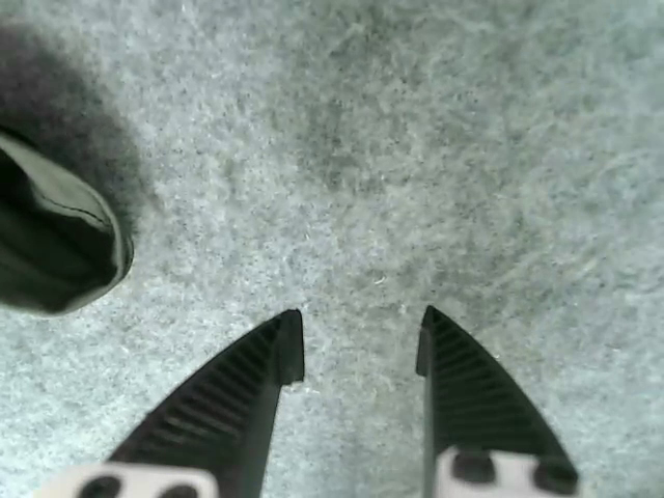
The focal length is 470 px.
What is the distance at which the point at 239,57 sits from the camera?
12.6 cm

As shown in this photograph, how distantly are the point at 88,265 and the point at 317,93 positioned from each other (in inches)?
3.35

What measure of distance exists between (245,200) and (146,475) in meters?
0.092

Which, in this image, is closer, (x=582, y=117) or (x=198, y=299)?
(x=582, y=117)

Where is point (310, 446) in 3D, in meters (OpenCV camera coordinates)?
(-0.009, 0.094, 0.224)

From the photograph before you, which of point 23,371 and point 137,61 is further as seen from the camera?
point 23,371

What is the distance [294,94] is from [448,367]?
0.083 meters

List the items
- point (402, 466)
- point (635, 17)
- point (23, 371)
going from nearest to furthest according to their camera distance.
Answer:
point (635, 17)
point (23, 371)
point (402, 466)

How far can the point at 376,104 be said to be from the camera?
133 mm

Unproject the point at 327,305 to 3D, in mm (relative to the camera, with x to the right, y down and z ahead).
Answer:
(-1, 21, 176)

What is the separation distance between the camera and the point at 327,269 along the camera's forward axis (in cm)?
16.6

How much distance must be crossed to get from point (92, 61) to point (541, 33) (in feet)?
0.389

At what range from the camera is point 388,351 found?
191 mm

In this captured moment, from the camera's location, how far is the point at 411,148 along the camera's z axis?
14.0cm

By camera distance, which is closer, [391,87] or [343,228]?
[391,87]

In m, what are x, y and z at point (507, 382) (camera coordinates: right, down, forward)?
(0.038, 0.028, 0.101)

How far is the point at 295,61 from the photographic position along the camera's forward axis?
0.415 feet

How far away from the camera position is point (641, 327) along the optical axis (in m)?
0.184

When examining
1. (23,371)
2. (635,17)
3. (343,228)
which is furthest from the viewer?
(23,371)

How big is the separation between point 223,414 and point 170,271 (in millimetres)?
86

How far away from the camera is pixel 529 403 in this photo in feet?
0.309

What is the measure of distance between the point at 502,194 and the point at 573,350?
0.084 metres

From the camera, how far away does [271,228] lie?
0.513 ft
